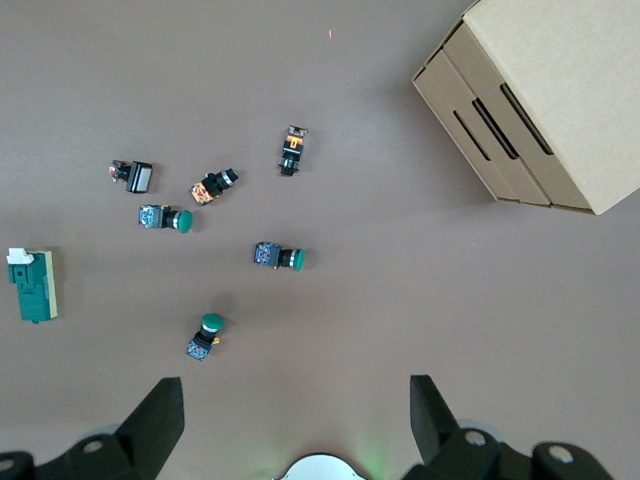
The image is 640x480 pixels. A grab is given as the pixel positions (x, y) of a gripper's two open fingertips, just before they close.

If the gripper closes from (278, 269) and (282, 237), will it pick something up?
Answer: Yes

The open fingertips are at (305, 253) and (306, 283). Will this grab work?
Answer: No

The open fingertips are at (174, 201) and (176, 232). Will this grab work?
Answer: Yes

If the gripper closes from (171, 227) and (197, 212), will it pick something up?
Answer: No

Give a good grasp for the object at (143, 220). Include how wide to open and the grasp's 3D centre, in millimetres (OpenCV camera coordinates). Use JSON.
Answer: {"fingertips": [[167, 233], [170, 200]], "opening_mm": 56, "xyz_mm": [-258, -41, 650]}

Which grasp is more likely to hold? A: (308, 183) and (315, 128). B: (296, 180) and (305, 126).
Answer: B

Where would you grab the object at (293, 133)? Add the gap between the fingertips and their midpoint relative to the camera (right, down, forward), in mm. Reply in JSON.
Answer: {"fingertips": [[278, 148], [308, 156]], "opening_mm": 50, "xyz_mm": [-47, -144, 627]}

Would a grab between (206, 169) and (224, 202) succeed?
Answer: Yes

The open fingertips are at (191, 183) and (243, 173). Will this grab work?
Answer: Yes

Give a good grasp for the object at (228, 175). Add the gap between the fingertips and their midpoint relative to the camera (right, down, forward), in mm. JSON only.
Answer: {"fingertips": [[206, 170], [227, 197]], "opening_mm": 56, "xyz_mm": [-174, -95, 641]}

